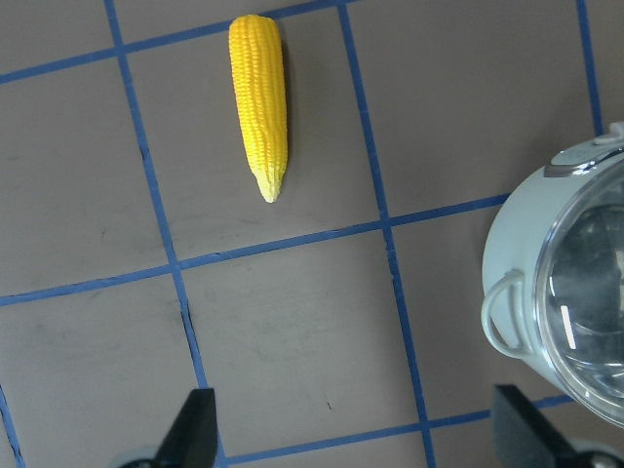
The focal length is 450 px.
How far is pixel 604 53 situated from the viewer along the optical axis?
1.535 feet

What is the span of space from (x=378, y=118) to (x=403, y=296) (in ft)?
0.65

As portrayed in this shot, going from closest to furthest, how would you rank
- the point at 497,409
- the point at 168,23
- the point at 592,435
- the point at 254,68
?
the point at 497,409, the point at 254,68, the point at 168,23, the point at 592,435

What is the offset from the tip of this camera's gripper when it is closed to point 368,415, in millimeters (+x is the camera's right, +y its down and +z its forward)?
(48, 152, 359)

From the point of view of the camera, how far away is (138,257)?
1.660 ft

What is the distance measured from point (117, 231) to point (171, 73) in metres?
0.18

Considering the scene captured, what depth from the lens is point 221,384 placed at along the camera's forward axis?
52.0 cm

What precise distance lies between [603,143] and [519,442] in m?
0.35

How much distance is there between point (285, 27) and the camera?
47.5cm

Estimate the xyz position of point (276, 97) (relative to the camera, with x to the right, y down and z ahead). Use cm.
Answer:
(-3.9, -13.5, 44.6)

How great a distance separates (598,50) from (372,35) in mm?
235

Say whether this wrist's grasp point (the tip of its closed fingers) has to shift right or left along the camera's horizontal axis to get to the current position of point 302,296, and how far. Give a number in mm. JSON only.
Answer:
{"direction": "left", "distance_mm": 27}

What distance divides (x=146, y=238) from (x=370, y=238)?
0.815ft

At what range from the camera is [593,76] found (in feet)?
1.54

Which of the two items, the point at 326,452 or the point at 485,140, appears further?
the point at 326,452

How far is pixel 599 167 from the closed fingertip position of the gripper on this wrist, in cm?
31.3

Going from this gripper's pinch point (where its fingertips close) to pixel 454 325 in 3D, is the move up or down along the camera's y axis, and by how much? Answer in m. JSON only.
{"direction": "down", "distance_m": 0.044}

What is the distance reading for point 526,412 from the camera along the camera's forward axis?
0.12 m

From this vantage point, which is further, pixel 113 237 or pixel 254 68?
pixel 113 237

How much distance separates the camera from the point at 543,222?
14.43 inches

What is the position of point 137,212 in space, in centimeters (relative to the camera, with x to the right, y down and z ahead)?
(-19.8, -2.4, 50.0)

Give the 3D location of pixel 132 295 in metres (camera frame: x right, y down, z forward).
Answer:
(-0.209, 0.071, 0.511)

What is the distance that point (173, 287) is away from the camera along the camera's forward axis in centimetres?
50.9

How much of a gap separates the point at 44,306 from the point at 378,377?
0.39 metres

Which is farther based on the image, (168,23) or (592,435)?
(592,435)

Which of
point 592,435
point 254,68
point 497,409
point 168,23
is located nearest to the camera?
point 497,409

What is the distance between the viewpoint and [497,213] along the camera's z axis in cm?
48.9
